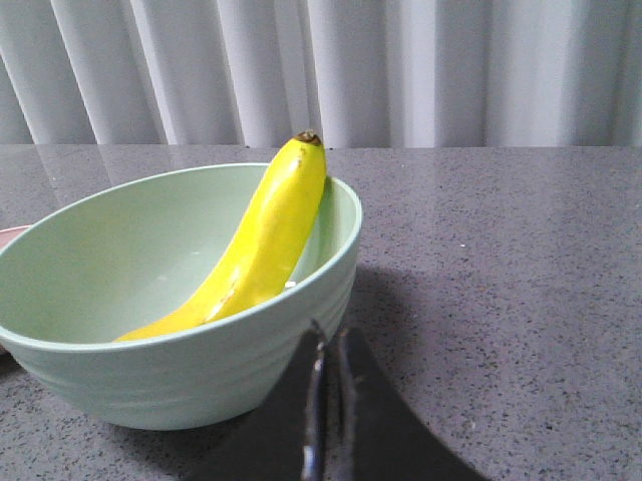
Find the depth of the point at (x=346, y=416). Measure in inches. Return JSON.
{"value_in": 3.1}
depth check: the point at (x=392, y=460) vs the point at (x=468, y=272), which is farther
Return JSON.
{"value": "point at (x=468, y=272)"}
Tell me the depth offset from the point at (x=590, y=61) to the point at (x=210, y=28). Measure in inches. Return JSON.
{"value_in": 4.7}
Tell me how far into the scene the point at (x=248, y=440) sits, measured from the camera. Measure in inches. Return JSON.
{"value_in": 2.8}
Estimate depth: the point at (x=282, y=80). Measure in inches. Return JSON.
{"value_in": 26.1}
